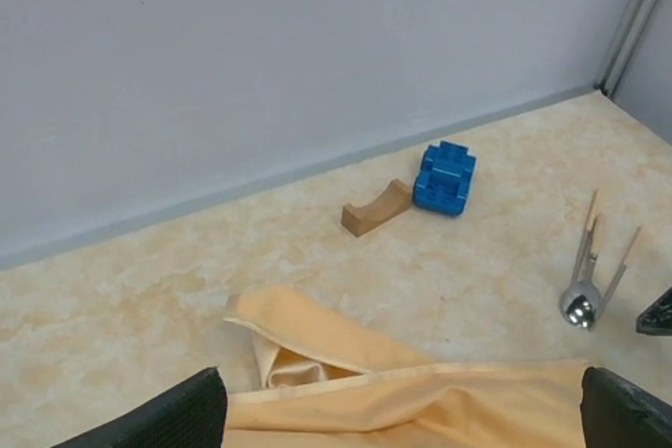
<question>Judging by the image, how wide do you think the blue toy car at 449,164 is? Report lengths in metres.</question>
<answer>Roughly 0.053 m.</answer>
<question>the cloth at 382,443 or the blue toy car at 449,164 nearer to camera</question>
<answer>The cloth.</answer>
